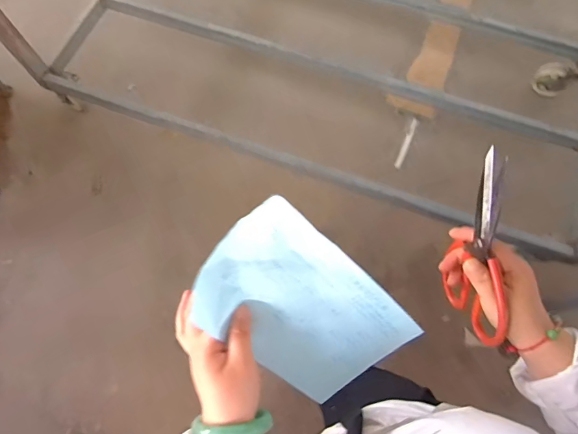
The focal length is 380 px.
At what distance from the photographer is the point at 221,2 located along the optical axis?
5.617ft

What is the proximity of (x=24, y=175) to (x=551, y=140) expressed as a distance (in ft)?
6.082

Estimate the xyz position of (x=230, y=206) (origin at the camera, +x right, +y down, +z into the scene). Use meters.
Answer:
(-0.224, -0.041, 1.444)

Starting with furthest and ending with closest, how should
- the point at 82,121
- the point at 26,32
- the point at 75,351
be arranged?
the point at 26,32 > the point at 82,121 > the point at 75,351

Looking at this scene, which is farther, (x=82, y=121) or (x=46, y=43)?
(x=46, y=43)

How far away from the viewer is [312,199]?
1.407 metres

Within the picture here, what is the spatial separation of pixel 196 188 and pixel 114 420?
80.9 cm

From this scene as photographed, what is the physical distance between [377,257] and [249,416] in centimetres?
105.9

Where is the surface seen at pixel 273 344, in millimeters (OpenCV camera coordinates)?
(-15, 125, 374)

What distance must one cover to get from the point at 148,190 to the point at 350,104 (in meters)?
0.843

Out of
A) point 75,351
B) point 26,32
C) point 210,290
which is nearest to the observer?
point 210,290

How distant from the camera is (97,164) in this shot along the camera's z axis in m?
1.412

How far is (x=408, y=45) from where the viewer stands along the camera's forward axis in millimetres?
1545

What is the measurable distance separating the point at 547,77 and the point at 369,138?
0.668 metres

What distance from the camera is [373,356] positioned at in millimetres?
396

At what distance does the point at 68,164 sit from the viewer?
4.663 ft

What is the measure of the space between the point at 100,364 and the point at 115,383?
0.150m

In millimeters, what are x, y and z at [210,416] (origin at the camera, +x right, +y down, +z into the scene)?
(-67, 168, 320)

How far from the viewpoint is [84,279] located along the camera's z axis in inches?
53.28

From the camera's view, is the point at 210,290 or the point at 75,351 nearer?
the point at 210,290

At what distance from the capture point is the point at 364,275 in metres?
0.357

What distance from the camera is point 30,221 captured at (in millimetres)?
1358

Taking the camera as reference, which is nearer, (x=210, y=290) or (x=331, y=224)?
(x=210, y=290)
